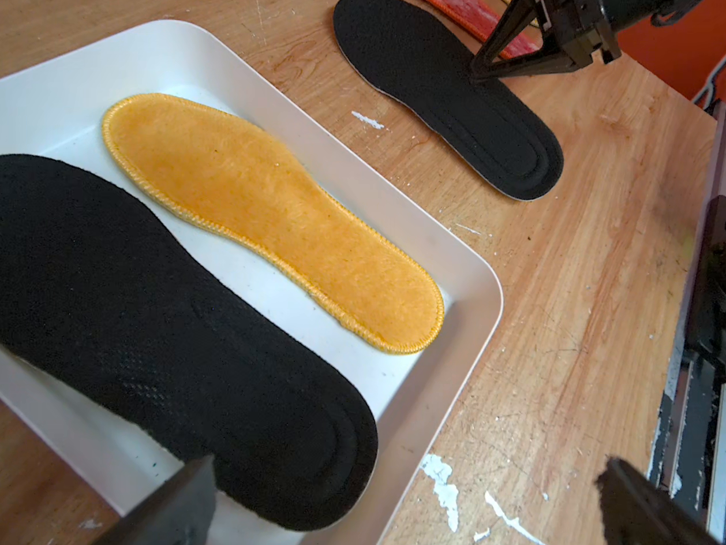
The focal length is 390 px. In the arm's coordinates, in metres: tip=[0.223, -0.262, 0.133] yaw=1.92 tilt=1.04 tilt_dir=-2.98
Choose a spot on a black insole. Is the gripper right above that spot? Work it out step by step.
Black insole: at (82, 286)
Spot straight below the gripper: (339, 490)
Gap right in the image ≈ -0.125 m
Gap up in the image ≈ 0.077 m
Image right, in the arm's axes = (cos(yaw), sin(yaw)) = (cos(1.92), sin(1.92)) = (-0.342, 0.940)
Image up, in the arm's axes = (-sin(yaw), cos(yaw)) = (-0.940, -0.342)
Move = gap right × image right + gap up × image up = -0.125 × (-0.342, 0.940) + 0.077 × (-0.940, -0.342) = (-0.030, -0.144) m
Goal = tip + move = (0.223, -0.262) + (-0.030, -0.144) = (0.193, -0.406) m
Length of the move = √((-0.030)² + (-0.144)²) = 0.147 m
Lined up (within 0.02 m)? 0.147 ≥ 0.02, so no
